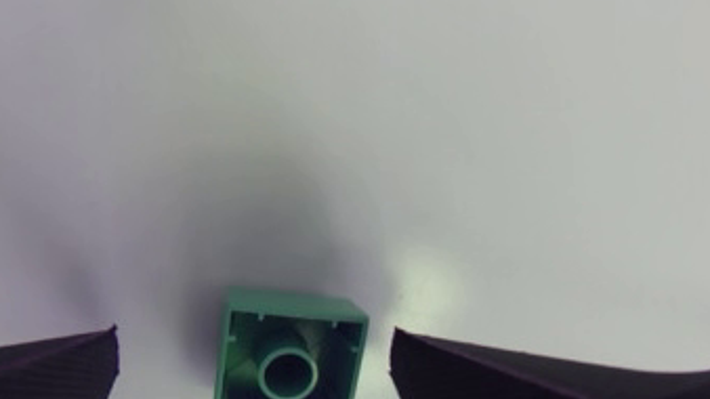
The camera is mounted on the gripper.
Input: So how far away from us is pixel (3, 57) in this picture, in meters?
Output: It's roughly 0.123 m from the lens.
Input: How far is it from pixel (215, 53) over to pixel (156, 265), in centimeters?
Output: About 7.0 cm.
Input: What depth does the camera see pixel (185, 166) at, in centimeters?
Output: I'd estimate 14.1 cm.
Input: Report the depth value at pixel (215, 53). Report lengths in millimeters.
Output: 141 mm or so.
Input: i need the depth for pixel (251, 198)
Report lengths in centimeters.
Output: Pixel (251, 198) sits about 14.6 cm away.
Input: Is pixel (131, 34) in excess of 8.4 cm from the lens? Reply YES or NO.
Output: YES
